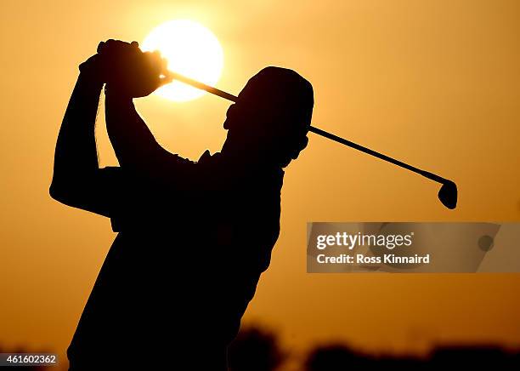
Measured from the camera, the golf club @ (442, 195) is 225cm away.
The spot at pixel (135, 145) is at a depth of 124cm.
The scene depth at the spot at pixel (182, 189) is 127cm.
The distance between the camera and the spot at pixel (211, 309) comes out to 131cm.
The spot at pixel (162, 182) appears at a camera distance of 126cm.
